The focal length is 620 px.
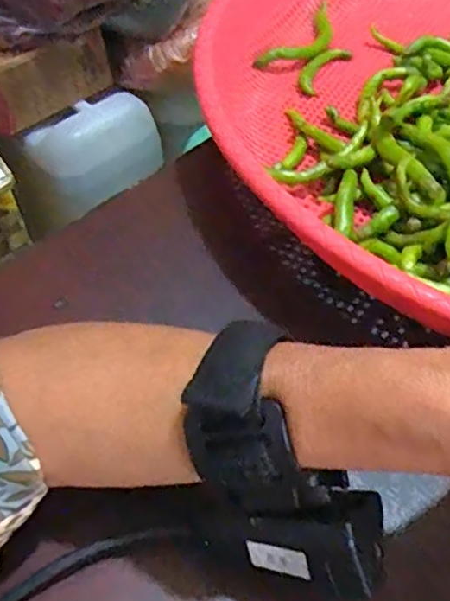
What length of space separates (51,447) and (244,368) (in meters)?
0.085

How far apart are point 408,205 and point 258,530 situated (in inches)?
7.64

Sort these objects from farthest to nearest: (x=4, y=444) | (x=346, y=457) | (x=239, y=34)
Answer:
(x=239, y=34) → (x=4, y=444) → (x=346, y=457)

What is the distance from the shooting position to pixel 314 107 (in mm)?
467

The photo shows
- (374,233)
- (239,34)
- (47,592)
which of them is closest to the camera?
(47,592)

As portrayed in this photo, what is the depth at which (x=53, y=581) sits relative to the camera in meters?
0.271

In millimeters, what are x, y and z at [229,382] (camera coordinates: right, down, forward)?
(2, 26, 203)

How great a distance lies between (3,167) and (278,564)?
2.513 ft

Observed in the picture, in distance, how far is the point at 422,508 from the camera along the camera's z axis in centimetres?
28.7

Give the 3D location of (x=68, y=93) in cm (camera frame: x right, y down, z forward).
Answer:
(-25.6, -33.9, 99.4)

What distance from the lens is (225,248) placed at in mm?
404

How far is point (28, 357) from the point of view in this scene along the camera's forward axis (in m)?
0.247

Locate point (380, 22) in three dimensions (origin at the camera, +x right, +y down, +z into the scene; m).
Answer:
(0.141, -0.251, 0.537)

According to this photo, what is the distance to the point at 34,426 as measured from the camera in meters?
0.239

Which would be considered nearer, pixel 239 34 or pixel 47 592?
pixel 47 592

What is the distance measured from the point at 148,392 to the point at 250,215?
20.0 cm

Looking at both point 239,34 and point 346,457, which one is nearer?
point 346,457

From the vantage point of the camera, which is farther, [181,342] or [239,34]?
[239,34]

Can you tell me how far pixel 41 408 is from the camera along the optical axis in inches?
9.34

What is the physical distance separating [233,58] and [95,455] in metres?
0.320

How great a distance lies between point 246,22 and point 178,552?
391 millimetres

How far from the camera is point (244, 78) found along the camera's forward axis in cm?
45.5

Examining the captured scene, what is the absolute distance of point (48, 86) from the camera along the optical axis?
953 millimetres
